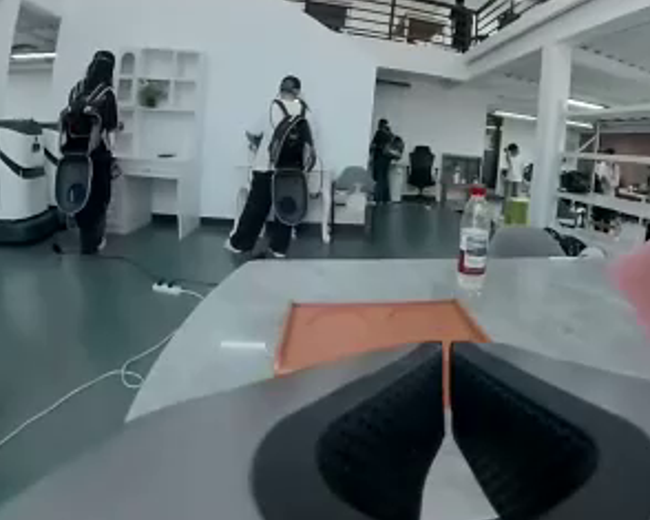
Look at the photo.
How much distance separates the camera from the box located at 374,333 (centimeters)?
42cm
How much distance separates the camera from pixel 264,293 (centimeters)?
70cm
How much distance separates the camera from pixel 202,74 (centimeters)?
328cm
How much distance separates the camera from pixel 286,47 (centimeters)?
327cm
How much distance separates the camera from pixel 341,133 (centimeters)?
364cm
